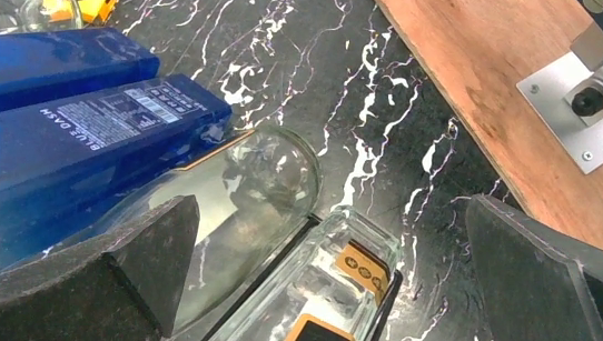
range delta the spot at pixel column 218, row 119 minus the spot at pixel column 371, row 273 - 6.9 cm
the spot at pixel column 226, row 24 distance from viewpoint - 46.0 cm
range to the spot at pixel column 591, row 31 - 35.0 cm
